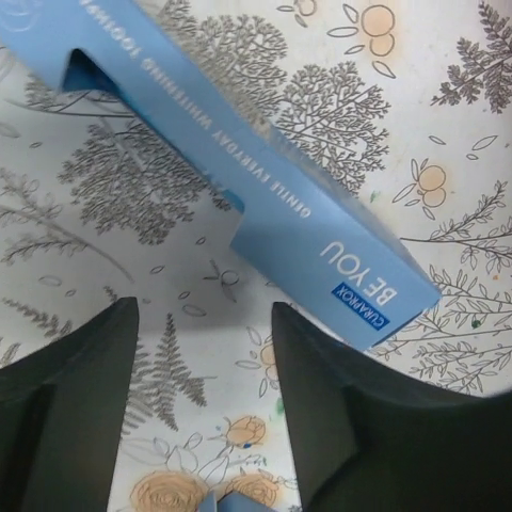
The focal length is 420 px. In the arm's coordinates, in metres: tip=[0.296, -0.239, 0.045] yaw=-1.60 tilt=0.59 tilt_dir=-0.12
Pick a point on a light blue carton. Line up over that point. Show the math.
Light blue carton: pixel (306, 234)
Spot straight below the gripper: (200, 287)
Offset right in the picture ≈ 0.029 m
Offset up in the picture ≈ 0.032 m
Picture right, in the arm's axes = (cos(yaw), sin(yaw)) = (cos(-1.60), sin(-1.60)) = (-0.029, -1.000)
Picture up, in the arm's axes = (-sin(yaw), cos(yaw)) = (1.000, -0.029)
Move = offset right · picture right + offset up · picture up = 0.029 · (-0.029, -1.000) + 0.032 · (1.000, -0.029) = (0.031, -0.030) m
Goal = tip + move = (0.296, -0.239) + (0.031, -0.030) = (0.327, -0.269) m
Distance to move = √(0.031² + (-0.030)²) = 0.043 m
Lined up before the move (within 0.02 m)? 0.043 ≥ 0.02, so no
